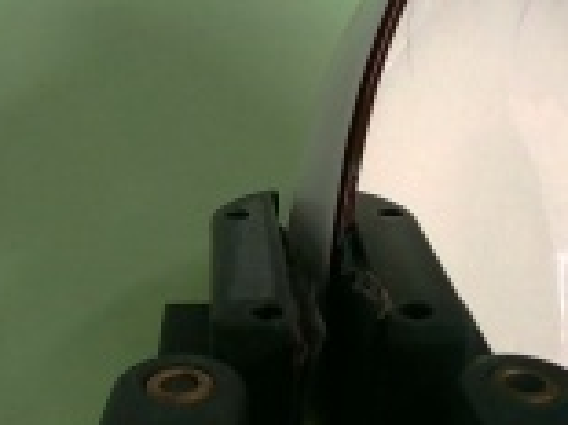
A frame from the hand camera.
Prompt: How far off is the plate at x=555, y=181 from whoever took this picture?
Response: 8.2 inches.

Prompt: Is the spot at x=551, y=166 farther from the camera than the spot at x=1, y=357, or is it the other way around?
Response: The spot at x=551, y=166.

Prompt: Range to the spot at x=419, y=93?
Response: 6.5 inches.

